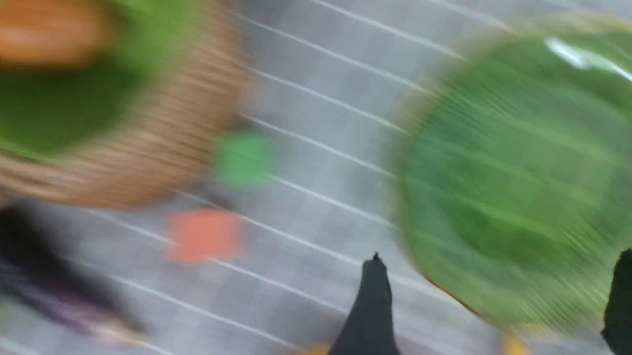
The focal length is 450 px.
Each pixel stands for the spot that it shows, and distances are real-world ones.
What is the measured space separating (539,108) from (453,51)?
8.6cm

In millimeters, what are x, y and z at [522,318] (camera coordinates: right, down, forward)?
(140, 95, 320)

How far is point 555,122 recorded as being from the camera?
35.4 cm

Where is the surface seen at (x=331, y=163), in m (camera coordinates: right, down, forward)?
(0.005, -0.018, 0.371)

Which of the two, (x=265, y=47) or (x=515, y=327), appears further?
(x=265, y=47)

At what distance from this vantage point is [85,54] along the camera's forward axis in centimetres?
32.9

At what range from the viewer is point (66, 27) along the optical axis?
0.32 meters

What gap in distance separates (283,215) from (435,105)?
0.15 meters

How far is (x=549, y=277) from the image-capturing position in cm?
32.5

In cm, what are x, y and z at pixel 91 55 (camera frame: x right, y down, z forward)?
(-17.3, -9.6, 33.2)

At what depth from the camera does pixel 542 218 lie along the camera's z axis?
0.34m

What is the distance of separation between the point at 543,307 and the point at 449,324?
68 millimetres

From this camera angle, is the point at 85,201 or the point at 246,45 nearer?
the point at 85,201

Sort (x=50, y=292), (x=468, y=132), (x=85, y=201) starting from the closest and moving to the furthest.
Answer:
(x=85, y=201), (x=50, y=292), (x=468, y=132)

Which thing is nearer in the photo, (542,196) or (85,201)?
(85,201)

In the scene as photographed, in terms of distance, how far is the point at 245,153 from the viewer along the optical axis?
339 mm

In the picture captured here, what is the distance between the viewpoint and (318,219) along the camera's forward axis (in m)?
0.36

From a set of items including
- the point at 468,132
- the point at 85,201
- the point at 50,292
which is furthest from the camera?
the point at 468,132

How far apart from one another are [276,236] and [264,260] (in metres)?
0.02

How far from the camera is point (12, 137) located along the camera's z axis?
0.865ft

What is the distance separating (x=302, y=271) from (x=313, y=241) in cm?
2.5

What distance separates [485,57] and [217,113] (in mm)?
204

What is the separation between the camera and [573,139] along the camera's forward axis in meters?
0.35
